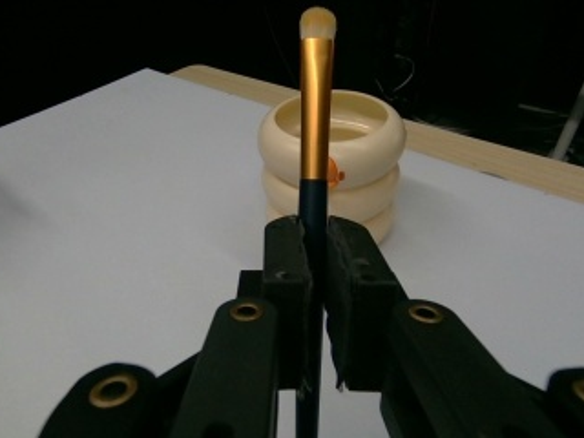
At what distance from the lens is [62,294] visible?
0.29 metres

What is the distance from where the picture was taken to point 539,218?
1.072 ft

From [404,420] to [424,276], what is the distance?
23.3 cm

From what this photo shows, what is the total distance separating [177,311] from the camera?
0.28 meters

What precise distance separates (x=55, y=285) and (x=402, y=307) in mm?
311

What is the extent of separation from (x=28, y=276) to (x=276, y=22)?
51.33 inches

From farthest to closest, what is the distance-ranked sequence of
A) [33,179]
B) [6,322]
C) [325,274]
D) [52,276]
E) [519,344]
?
[33,179], [52,276], [6,322], [519,344], [325,274]

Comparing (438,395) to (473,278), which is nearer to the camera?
(438,395)

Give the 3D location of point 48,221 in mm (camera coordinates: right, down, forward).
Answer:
(-229, 3, 361)

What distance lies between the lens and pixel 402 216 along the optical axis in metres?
0.34

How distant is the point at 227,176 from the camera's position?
0.40 m

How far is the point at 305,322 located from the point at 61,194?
1.320 ft

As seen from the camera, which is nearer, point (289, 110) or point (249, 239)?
point (289, 110)

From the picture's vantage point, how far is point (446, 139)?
0.47 m

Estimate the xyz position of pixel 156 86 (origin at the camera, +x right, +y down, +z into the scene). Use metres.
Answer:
(-0.207, -0.201, 0.593)

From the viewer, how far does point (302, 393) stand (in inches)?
3.52

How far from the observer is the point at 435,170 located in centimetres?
38.7
